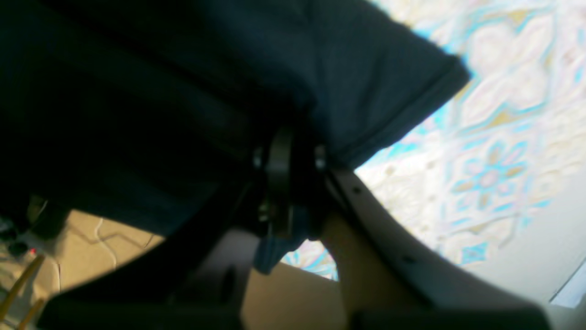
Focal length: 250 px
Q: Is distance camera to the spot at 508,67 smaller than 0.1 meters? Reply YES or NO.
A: NO.
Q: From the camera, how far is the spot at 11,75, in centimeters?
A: 11.8
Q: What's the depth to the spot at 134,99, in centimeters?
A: 13.1
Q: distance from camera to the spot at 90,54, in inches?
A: 4.7
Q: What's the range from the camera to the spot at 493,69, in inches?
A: 6.7
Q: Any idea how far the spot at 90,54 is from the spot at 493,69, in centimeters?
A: 24.0
